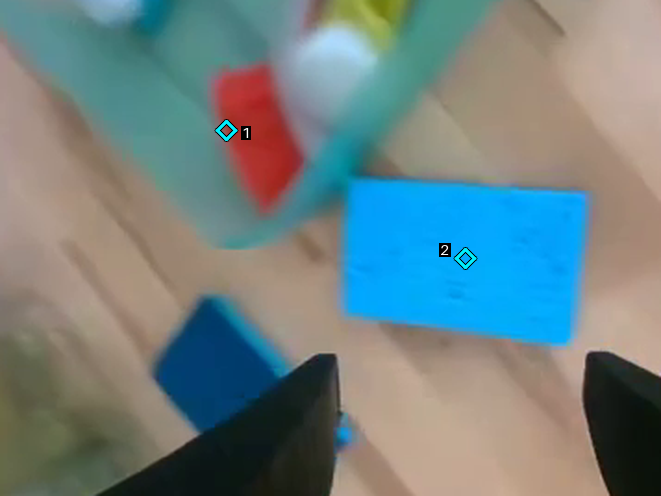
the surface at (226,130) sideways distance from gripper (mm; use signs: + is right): -94
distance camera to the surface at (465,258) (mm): 256
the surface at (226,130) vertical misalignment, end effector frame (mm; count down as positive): -25
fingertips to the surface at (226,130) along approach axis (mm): 171
